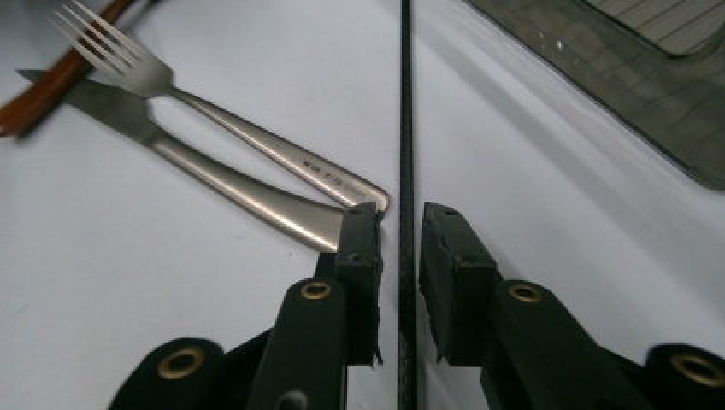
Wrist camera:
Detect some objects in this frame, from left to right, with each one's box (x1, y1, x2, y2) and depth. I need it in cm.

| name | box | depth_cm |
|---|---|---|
| brown wooden chopstick | [0, 0, 135, 137] | 17.9 |
| silver fork | [50, 0, 388, 212] | 19.4 |
| silver table knife | [63, 80, 344, 253] | 13.5 |
| thin black rod | [398, 0, 417, 410] | 11.6 |
| clear plastic tray | [469, 0, 725, 190] | 11.4 |

